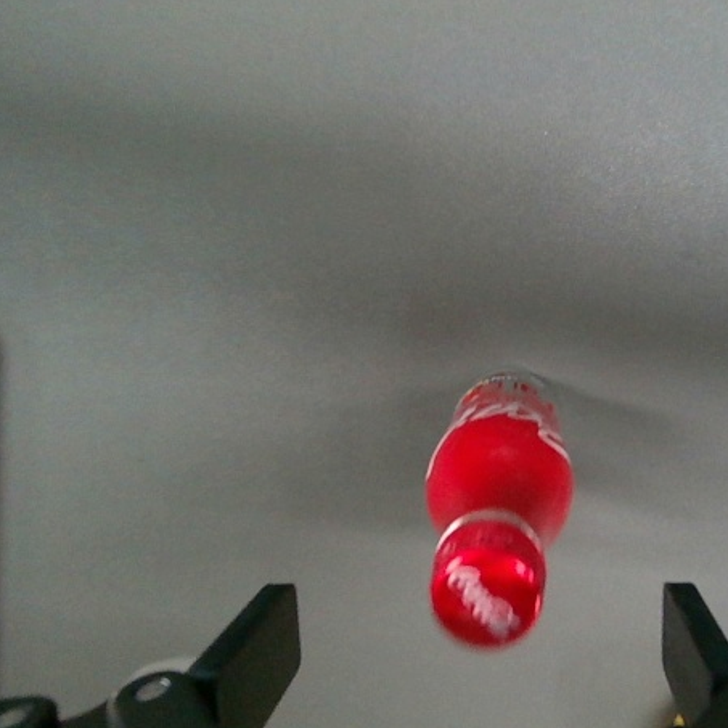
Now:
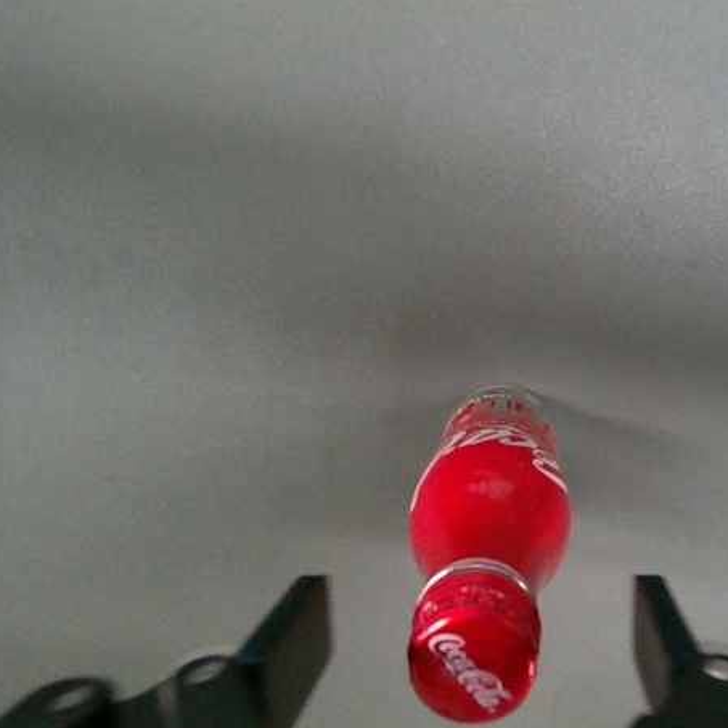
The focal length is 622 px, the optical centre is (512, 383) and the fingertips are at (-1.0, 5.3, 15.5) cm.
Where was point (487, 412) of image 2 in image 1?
[495, 391]
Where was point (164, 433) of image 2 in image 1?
[190, 416]
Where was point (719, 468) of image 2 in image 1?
[714, 448]
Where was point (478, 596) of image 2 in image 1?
[491, 540]
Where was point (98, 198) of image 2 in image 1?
[128, 195]
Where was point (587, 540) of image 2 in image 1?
[590, 514]
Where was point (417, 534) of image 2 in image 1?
[433, 494]
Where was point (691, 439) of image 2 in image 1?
[688, 420]
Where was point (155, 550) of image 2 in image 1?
[177, 532]
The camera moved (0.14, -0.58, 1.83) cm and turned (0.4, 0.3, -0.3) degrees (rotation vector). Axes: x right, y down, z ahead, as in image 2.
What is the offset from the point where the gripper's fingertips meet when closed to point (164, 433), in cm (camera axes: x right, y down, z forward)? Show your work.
Same point in image 1: (190, 416)
Lens distortion: small
Corrected for the turn = (190, 416) rotated by (-0.4, -0.3, 0.3) degrees = (186, 419)
Shift in x = 186 - 164 = 22 px
Pixels from centre = 186 - 512 = -326 px
Depth = (focal length · move right - pixels from centre · move ahead) / shift = (622 · 0.14 - (-326) · 1.83) / 22 = (87.08 - (-596.58)) / 22 = 683.66 / 22 = 31.1 cm
Right of the camera ≈ -17.6 cm
Down from the camera ≈ 2.5 cm
Offset = (right, down, depth) - fingertips = (-17.6, 2.5, 31.1) - (-1.0, 5.3, 15.5) = (-16.6, -2.8, 15.6) cm
Between the fingers? no
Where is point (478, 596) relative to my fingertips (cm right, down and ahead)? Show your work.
Same point in image 1: (491, 540)
Lens distortion: small
Corrected for the turn = (491, 540) rotated by (-0.4, -0.3, 0.3) degrees = (487, 545)
Shift in y = 545 - 596 = -51 px
Pixels from centre = 545 - 383 = 162 px
Depth = (focal length · move down - pixels from centre · move ahead) / shift = (622 · (-0.58) - 162 · 1.83) / (-51) = (-360.76 - 296.46) / (-51) = -657.22 / (-51) = 12.9 cm
Right of the camera = (x - centre x) · depth / focal length = (478 - 512) · 12.9 / 622 = -0.7 cm
Down from the camera = (y - centre y) · depth / focal length = (596 - 383) · 12.9 / 622 = 4.4 cm
Offset = (right, down, depth) - fingertips = (-0.7, 4.4, 12.9) - (-1.0, 5.3, 15.5) = (0.3, -0.9, -2.6) cm
Between the fingers? maybe
